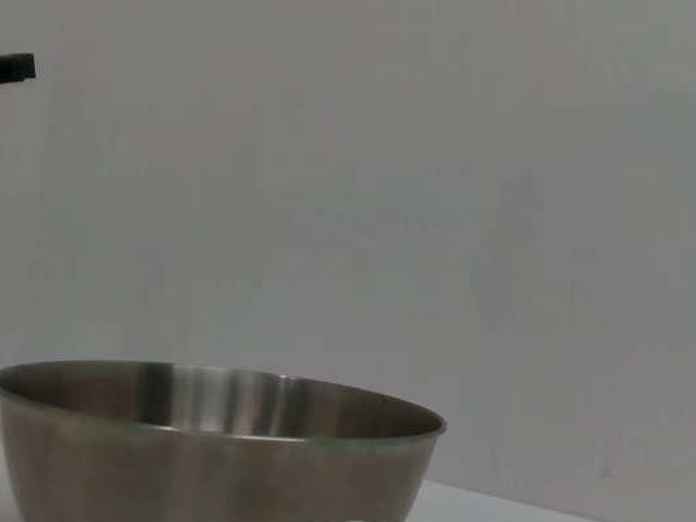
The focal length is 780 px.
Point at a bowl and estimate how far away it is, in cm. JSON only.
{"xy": [208, 487], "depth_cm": 31.4}
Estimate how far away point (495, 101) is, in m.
0.620
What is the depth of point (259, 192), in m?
0.707
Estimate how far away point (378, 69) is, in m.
0.657
